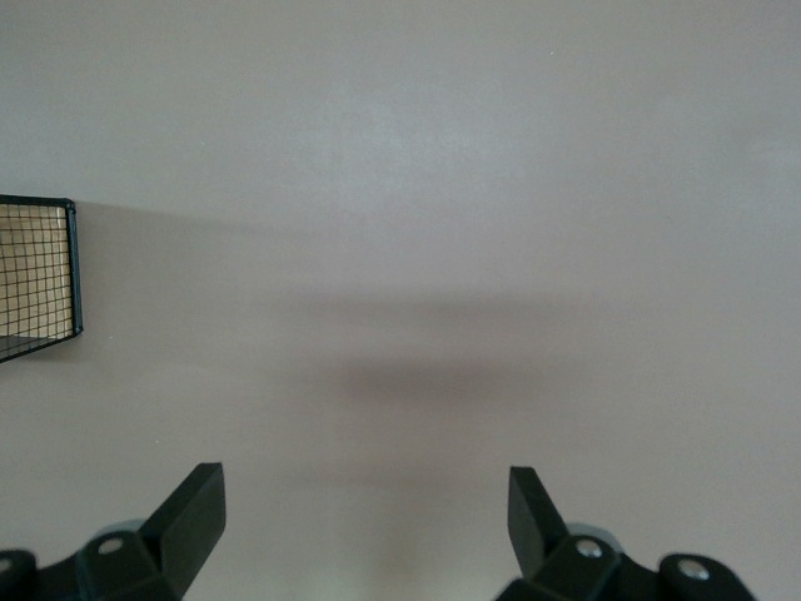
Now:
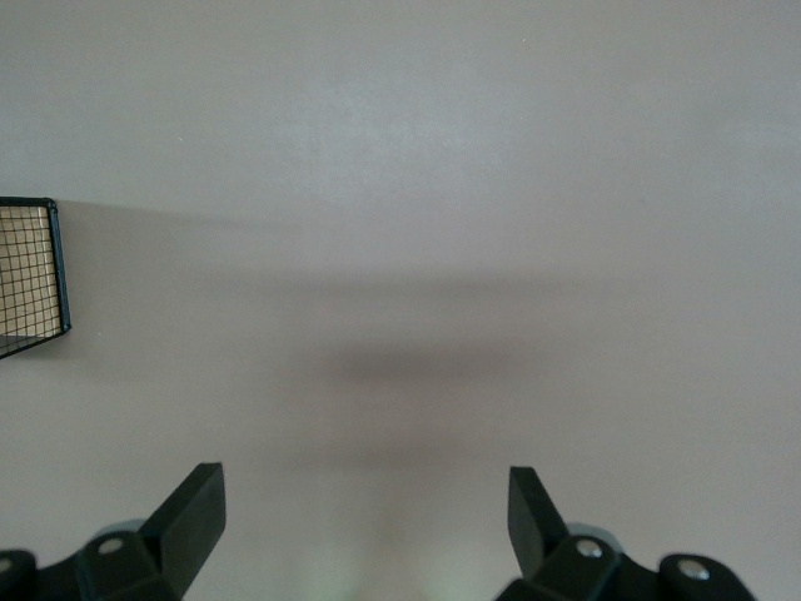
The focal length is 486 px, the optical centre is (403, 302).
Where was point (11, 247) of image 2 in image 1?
[28, 246]
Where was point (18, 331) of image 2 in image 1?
[30, 331]
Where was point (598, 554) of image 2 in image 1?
on the gripper
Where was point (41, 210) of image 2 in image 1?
[60, 211]
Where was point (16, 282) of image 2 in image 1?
[31, 282]
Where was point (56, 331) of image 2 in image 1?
[68, 333]
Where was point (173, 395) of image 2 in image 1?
[182, 402]
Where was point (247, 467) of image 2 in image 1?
[254, 480]
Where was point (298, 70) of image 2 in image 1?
[323, 78]
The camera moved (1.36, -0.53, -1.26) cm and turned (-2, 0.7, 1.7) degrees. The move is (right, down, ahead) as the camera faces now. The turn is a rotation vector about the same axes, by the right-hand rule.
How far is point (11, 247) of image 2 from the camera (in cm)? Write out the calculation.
Same point in image 1: (28, 246)
Lens distortion: small
Without the rotation = (28, 246) rotated by (2, -0.7, -1.7) degrees = (15, 240)
Shift in y = 240 − 247 = -7 px, too small to triangulate
Estimated depth ≈ 53.5 cm
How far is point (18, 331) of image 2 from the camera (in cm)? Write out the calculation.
Same point in image 1: (30, 331)
Lens distortion: small
Without the rotation = (30, 331) rotated by (2, -0.7, -1.7) degrees = (22, 325)
Shift in y = 325 − 331 = -6 px, too small to triangulate
Estimated depth ≈ 55.5 cm
